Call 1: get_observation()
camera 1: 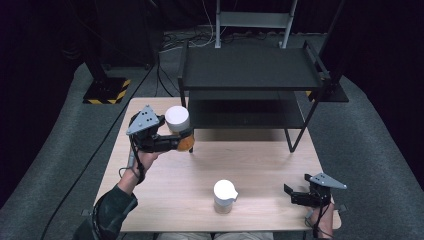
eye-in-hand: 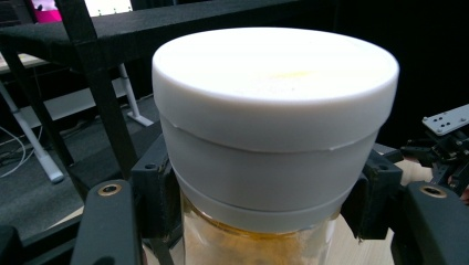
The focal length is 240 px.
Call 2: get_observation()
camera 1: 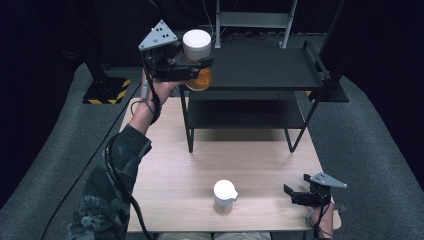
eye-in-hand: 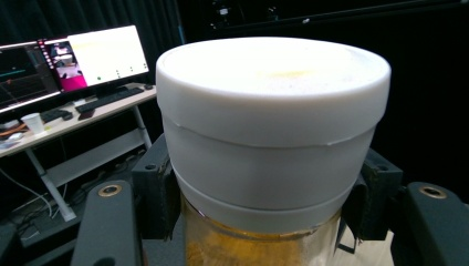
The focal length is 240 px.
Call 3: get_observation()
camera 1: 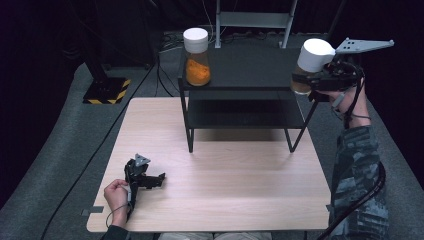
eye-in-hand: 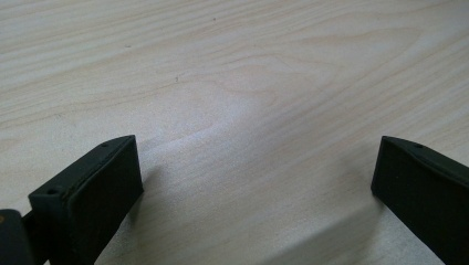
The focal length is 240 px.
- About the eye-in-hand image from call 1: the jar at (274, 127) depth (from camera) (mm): 46
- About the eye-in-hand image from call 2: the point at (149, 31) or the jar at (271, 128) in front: jar at (271, 128)
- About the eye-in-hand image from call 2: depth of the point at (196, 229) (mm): 74
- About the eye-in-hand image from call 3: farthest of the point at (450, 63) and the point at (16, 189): point at (450, 63)
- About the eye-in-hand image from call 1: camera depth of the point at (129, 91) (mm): 1886
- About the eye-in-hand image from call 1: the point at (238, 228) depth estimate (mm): 65
